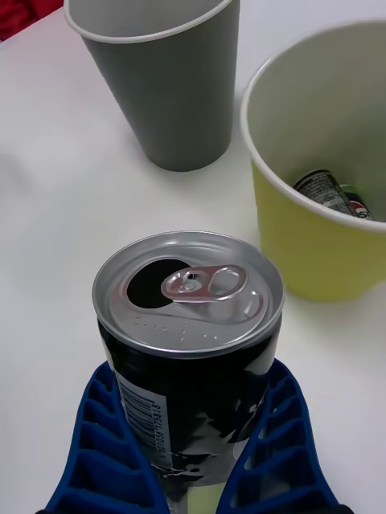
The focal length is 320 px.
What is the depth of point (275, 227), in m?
0.275
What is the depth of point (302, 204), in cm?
19.9
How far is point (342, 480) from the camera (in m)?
0.314
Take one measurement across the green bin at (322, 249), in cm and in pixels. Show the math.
Real span ~ 27.1 cm
Opposite edges: (313, 35), (313, 300)
Span in the image = 300 - 35 = 265 px
